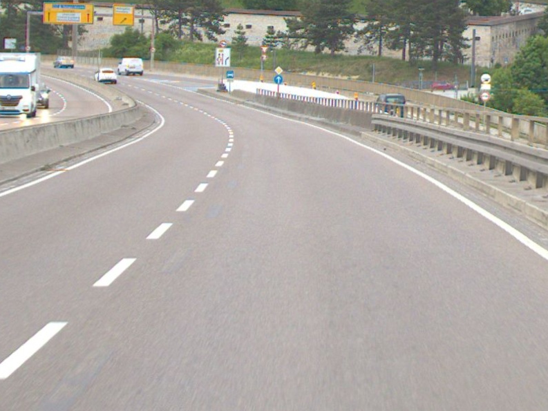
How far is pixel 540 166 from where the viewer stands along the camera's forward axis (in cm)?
3497

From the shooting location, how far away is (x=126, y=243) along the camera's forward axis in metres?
23.5

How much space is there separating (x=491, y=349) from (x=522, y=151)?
23.6 metres

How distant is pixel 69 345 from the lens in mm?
14124

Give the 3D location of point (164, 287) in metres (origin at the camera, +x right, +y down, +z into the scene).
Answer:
(-0.83, 0.62, 18.15)

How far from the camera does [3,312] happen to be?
16099 mm

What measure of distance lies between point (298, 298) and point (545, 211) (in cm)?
1189

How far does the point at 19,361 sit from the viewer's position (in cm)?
1316

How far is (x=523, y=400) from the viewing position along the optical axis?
11.6m

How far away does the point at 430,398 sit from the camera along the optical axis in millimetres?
11670

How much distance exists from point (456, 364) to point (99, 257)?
8.66 meters

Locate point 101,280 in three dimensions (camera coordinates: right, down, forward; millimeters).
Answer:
(-1364, 592, 18800)

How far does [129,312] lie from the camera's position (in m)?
16.2

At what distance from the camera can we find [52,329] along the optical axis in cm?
1506

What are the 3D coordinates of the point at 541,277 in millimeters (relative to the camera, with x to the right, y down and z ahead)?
(2202, 587, 19463)
